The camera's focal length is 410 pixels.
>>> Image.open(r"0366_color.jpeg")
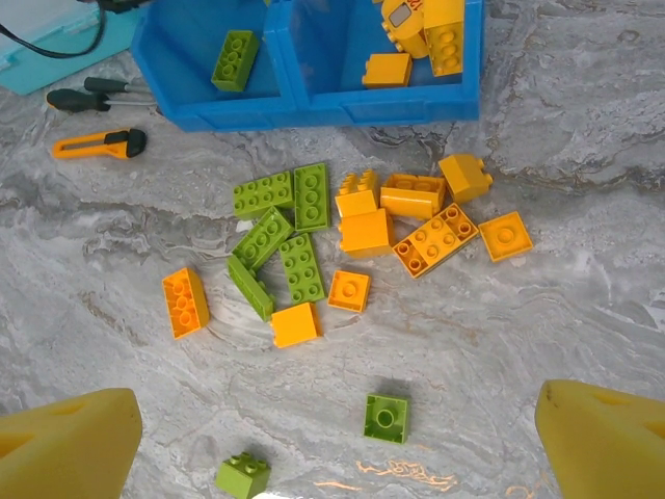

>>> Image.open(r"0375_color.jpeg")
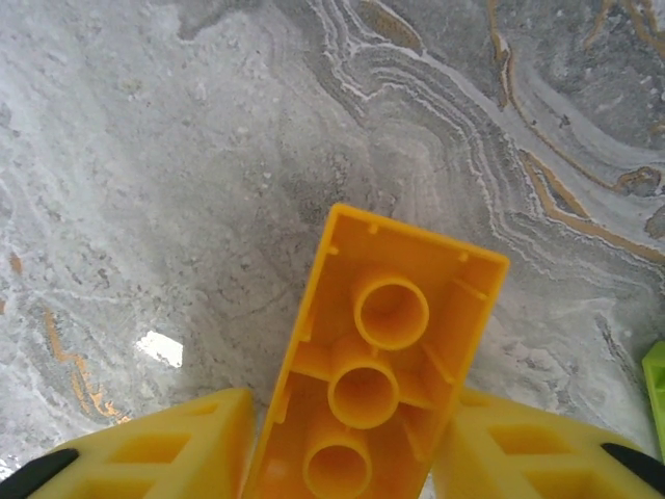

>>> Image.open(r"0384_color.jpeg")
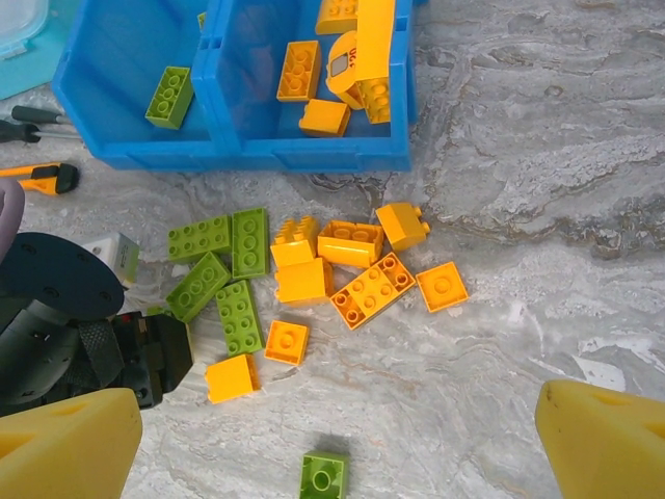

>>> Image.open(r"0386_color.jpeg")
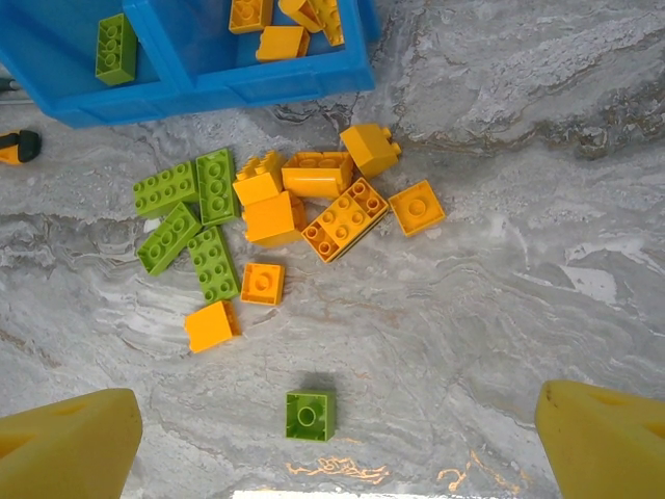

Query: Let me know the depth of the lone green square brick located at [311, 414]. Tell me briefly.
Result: It's 0.292 meters away.
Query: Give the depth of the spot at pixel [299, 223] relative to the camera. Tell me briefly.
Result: Depth: 0.322 meters.
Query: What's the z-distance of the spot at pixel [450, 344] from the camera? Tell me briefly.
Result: 0.285 meters.
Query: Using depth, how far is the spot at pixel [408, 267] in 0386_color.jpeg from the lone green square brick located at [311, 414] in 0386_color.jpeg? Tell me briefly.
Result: About 0.128 meters.
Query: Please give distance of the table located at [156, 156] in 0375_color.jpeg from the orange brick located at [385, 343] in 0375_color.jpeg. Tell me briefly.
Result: That's roughly 0.062 meters.
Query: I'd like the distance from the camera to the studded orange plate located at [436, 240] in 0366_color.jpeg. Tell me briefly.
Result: Looks like 0.326 meters.
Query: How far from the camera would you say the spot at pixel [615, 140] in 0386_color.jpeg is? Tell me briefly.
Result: The camera is 0.275 meters from the spot at pixel [615, 140] in 0386_color.jpeg.
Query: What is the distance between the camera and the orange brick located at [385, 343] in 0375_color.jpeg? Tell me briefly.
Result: Approximately 0.071 meters.
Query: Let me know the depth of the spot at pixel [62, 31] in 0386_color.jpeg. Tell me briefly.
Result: Depth: 0.380 meters.
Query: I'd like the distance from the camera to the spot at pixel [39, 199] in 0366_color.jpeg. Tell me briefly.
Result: The camera is 0.538 meters from the spot at pixel [39, 199] in 0366_color.jpeg.
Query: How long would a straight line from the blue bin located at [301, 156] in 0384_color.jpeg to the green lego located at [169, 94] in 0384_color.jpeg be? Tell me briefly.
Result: It's about 0.199 meters.
